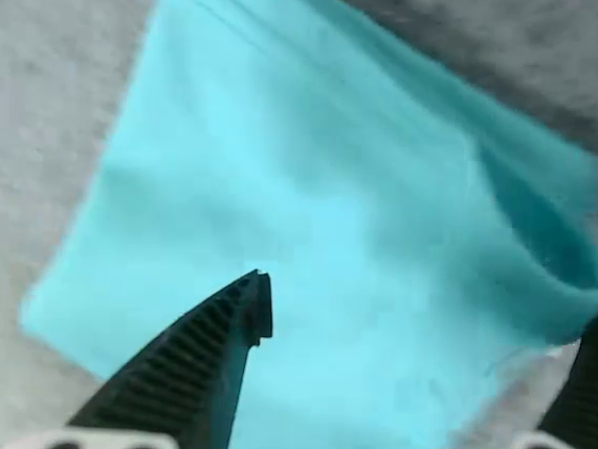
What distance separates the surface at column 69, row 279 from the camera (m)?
about 0.247 meters
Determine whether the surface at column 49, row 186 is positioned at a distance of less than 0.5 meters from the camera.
yes
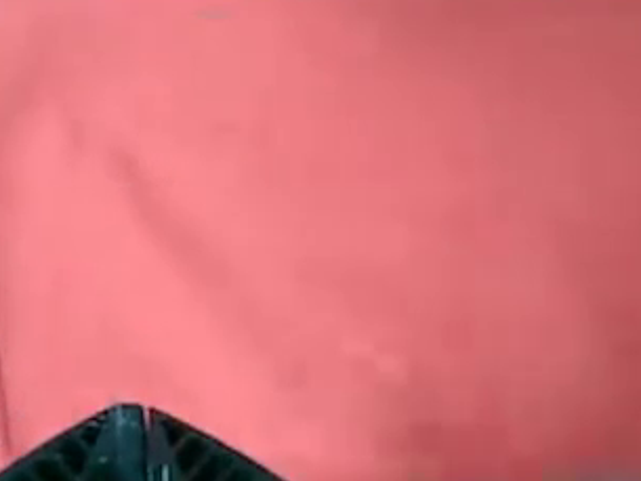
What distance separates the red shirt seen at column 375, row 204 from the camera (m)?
about 0.226 meters
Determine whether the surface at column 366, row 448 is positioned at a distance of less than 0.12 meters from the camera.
no
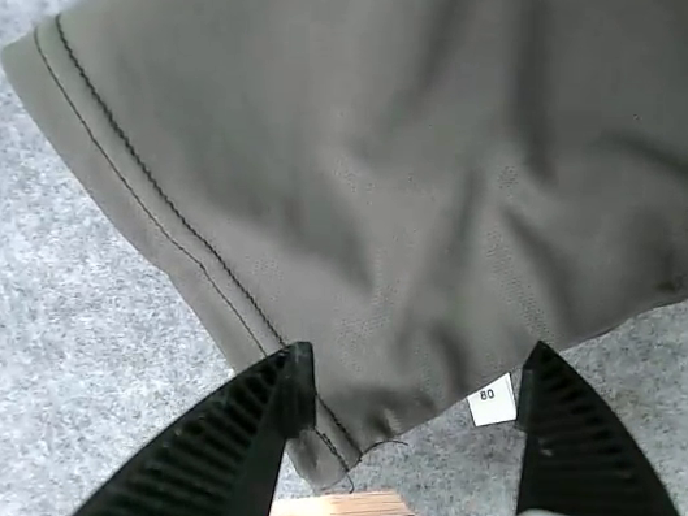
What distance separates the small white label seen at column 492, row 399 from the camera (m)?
about 0.209 meters
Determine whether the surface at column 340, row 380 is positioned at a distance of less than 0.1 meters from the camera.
no
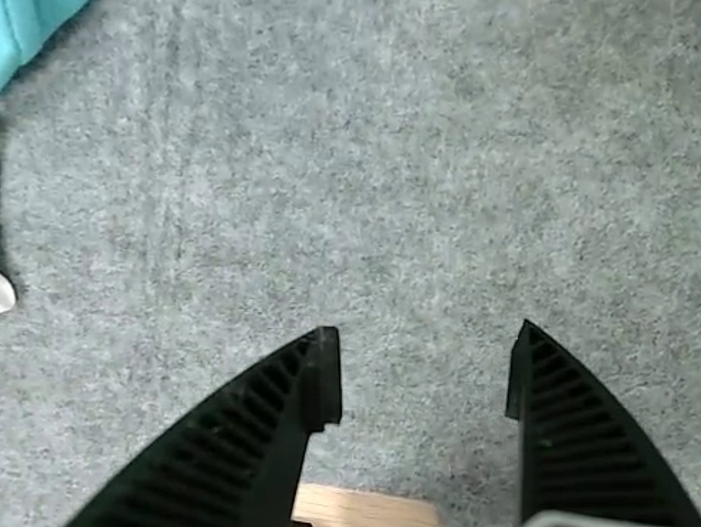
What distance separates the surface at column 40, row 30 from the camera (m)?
about 0.185 meters
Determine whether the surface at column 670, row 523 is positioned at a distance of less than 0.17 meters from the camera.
yes
